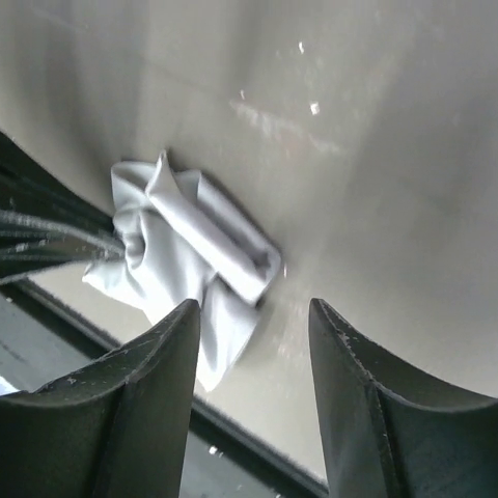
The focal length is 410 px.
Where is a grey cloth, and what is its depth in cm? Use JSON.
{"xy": [194, 248], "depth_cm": 18.9}
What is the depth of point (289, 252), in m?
0.179
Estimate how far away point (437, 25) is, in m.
0.119
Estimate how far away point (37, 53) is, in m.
0.198
